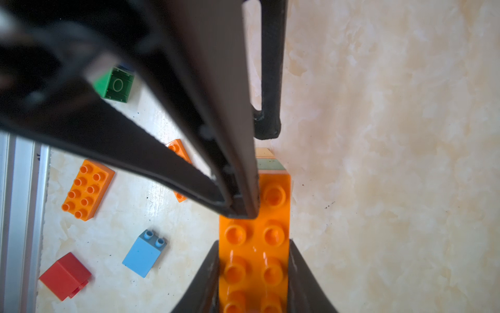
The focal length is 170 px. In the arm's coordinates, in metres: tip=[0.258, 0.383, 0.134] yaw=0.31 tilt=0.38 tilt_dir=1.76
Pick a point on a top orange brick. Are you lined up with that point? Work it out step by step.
Top orange brick: pixel (254, 257)
Where the gripper would land: (252, 250)
Offset right in the picture ≈ 0.000 m
Offset up in the picture ≈ 0.010 m (measured in the arm's xy plane; from this camera angle, the point appears below the landing spot)
Picture right, in the arm's axes = (cos(yaw), sin(yaw)) = (cos(0.31), sin(0.31)) = (0.952, 0.305)
Picture up, in the arm's axes = (-sin(yaw), cos(yaw)) = (-0.305, 0.952)
Move = offset right × picture right + offset up × picture up = 0.000 × (0.952, 0.305) + 0.010 × (-0.305, 0.952) = (-0.003, 0.010) m
New position = tip + move = (0.258, 0.383) + (-0.003, 0.010) = (0.255, 0.393) m
Length of the move = √((-0.003)² + 0.010²) = 0.010 m
Lined up (within 0.02 m)? 0.010 < 0.02, so yes
